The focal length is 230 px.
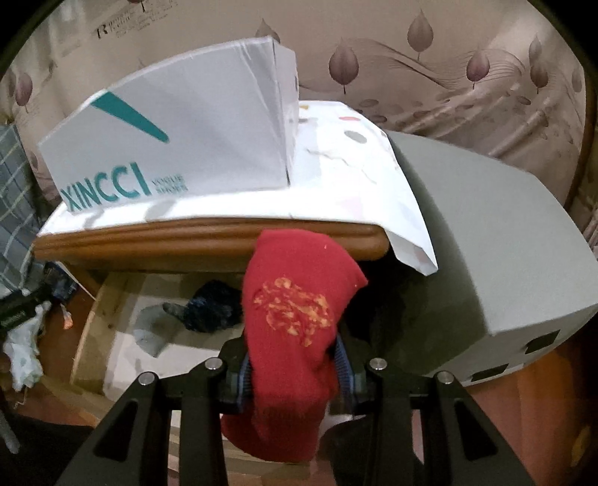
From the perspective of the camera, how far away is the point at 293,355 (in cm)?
8.4

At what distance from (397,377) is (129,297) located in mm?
473

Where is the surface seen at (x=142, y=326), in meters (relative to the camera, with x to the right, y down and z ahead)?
(-0.241, 0.109, 0.292)

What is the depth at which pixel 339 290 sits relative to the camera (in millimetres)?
105

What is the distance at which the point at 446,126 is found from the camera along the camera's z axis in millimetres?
330

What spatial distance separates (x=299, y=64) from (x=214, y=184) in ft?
1.217

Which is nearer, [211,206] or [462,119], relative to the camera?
[211,206]

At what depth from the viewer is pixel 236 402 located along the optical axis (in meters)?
0.064

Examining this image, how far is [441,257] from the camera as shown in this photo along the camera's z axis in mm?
191

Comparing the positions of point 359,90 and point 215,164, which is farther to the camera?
point 359,90

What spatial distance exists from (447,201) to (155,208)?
0.956 ft

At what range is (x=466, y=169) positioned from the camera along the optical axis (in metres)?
0.273

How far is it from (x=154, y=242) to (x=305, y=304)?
0.434 feet

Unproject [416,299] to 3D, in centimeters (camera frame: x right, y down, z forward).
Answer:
(14.8, 5.0, 24.7)

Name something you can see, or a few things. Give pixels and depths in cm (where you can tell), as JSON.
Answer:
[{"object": "drawer", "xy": [88, 329]}, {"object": "red underwear", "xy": [295, 314], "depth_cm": 9.2}]

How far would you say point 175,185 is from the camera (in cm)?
16.5

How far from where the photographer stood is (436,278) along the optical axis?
203 millimetres

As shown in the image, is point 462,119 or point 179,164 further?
point 462,119
